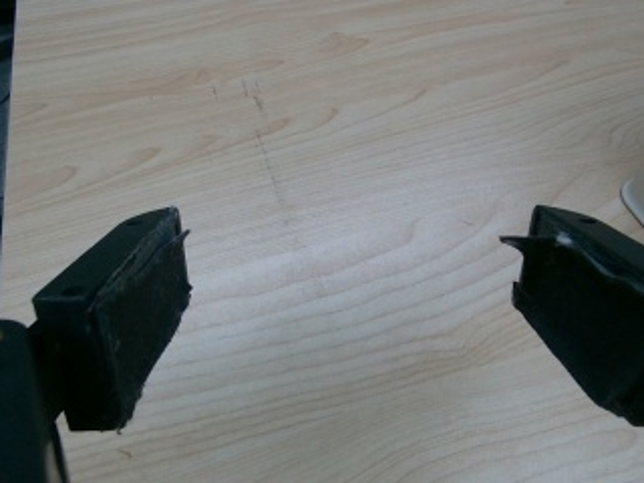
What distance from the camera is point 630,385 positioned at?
72 millimetres

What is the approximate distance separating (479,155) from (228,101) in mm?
168

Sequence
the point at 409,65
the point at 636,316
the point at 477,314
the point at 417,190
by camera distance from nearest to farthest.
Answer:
the point at 636,316, the point at 477,314, the point at 417,190, the point at 409,65

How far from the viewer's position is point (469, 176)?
26.4cm

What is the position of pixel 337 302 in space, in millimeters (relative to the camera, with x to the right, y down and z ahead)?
(8, 31, 223)

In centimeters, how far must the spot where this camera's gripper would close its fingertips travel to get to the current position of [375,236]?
13.7

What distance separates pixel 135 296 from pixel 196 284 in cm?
14.9

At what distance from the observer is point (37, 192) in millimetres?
256

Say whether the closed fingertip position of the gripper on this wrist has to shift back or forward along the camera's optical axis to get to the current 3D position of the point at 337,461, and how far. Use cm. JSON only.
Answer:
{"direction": "forward", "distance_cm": 7.8}

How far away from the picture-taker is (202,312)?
21.9 cm

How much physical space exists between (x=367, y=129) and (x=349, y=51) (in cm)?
7.8

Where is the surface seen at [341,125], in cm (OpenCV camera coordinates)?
(1.2, -7.5, 28.3)

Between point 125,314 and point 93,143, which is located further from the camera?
point 93,143

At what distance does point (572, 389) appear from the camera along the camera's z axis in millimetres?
201

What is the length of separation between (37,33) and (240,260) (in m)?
0.26

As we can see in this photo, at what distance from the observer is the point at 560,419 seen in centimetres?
19.5

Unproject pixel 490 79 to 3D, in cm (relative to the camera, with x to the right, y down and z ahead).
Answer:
(11.9, -11.4, 30.7)

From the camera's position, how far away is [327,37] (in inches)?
12.93

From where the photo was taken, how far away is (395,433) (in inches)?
7.55

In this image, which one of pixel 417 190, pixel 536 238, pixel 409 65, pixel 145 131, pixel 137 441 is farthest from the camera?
pixel 409 65

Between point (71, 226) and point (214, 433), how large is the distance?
5.58 inches

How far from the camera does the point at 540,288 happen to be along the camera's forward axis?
94mm

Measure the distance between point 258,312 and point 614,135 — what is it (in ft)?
0.83

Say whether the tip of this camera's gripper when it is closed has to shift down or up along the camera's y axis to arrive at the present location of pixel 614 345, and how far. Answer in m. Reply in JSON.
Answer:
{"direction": "down", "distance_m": 0.023}

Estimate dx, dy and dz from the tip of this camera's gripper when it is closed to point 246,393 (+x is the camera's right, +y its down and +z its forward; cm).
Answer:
(-4.0, 7.4, 9.2)

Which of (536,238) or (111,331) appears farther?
(536,238)

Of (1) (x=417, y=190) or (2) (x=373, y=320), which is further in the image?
(1) (x=417, y=190)
